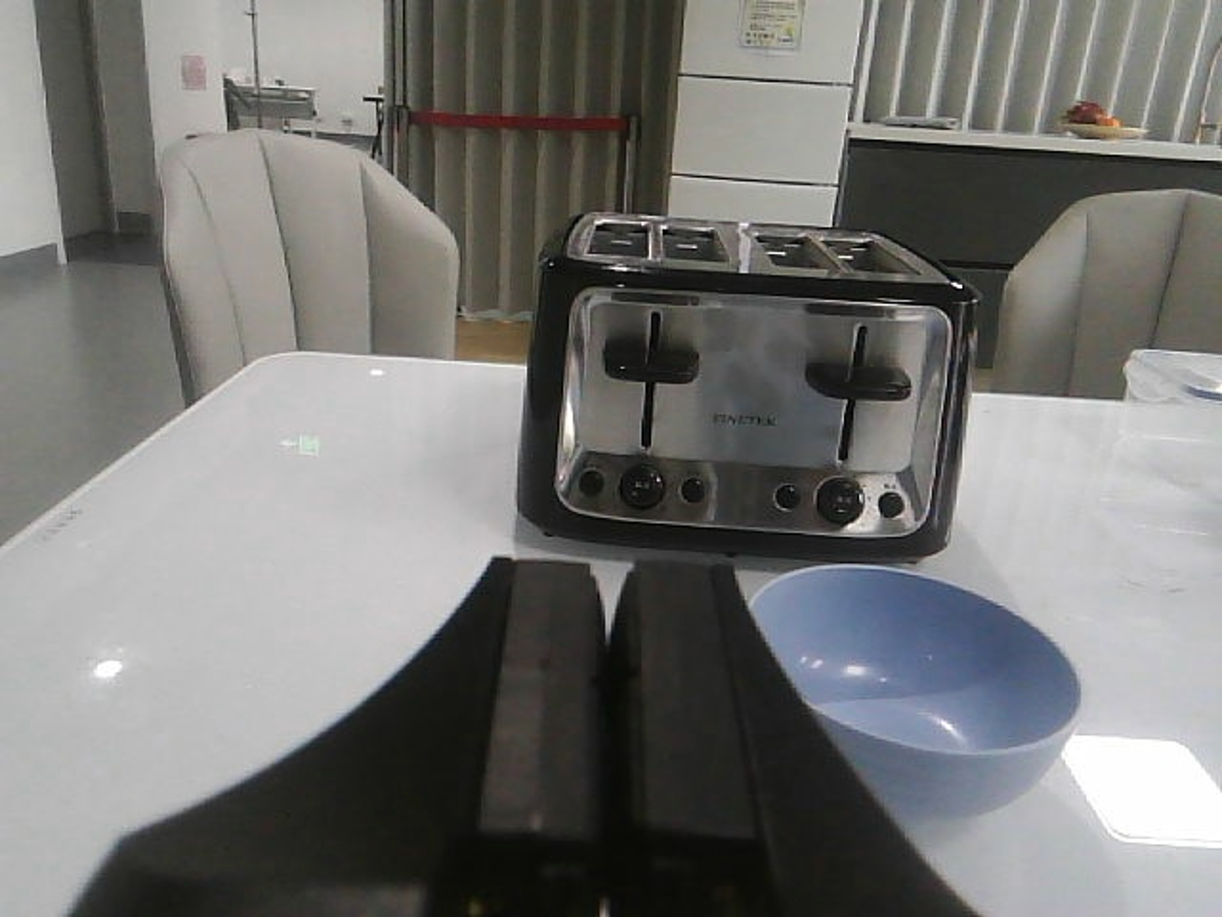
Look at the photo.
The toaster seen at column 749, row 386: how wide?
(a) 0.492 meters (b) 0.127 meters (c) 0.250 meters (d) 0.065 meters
c
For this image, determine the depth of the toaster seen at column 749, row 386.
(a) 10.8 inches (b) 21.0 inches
b
